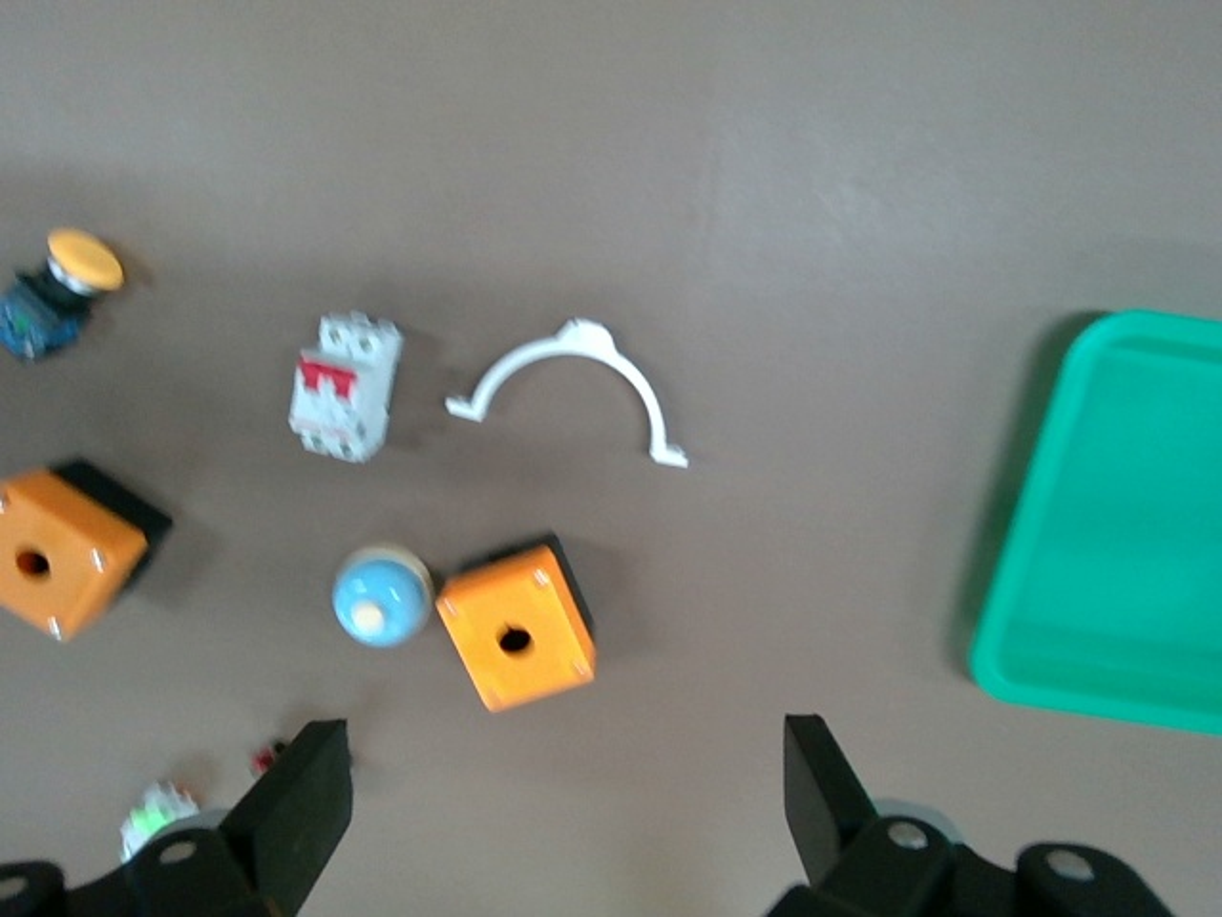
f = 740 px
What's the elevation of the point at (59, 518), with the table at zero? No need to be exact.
Its height is 6 cm.
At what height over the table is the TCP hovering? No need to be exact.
The tips are 32 cm up.
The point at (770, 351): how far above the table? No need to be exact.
It's 0 cm up.
